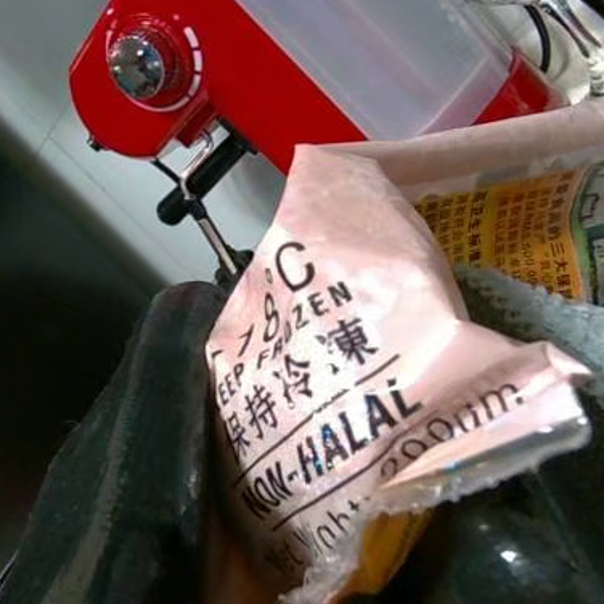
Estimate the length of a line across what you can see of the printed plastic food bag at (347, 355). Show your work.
True size ≈ 2.8 cm
Edges: (269, 230), (439, 502)
Size in pixels = sqrt((439 - 269)^2 + (502 - 230)^2) = 321 px
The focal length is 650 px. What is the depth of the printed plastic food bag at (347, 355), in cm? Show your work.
Depth = focal length * true size / size in pixels = 650 * 2.8 / 321 = 5.7 cm
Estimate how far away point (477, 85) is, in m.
0.395
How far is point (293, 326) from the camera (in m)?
0.060
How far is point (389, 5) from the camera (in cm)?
38.7
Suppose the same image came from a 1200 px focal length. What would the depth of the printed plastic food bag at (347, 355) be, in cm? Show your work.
Depth = focal length * true size / size in pixels = 1200 * 2.8 / 321 = 10.5 cm
